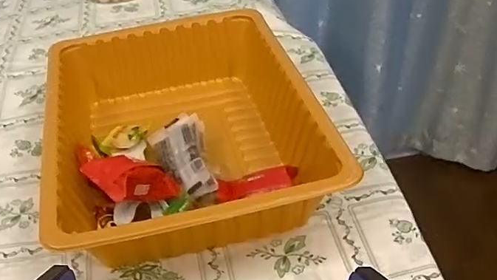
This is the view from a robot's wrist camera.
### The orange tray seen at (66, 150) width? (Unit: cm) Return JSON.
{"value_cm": 21.6}

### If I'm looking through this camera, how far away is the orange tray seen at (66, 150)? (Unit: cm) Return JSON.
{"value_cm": 42.3}

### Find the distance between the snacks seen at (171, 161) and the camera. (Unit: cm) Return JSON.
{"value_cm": 44.1}

